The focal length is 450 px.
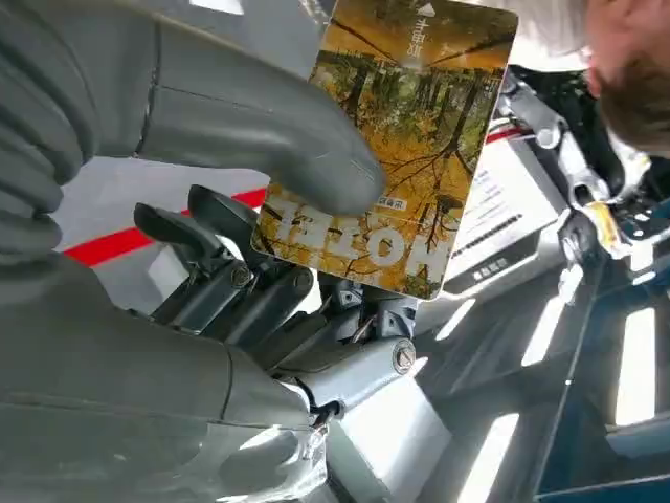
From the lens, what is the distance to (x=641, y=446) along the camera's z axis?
2.049 m

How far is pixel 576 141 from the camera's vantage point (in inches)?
64.75

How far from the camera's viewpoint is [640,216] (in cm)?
180.2

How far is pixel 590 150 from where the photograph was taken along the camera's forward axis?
1661 millimetres

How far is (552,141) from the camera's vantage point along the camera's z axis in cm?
168.3

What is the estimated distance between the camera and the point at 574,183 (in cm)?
168.2

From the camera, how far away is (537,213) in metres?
6.077

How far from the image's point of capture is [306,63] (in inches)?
57.13

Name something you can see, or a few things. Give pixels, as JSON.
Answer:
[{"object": "card", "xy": [401, 147]}]
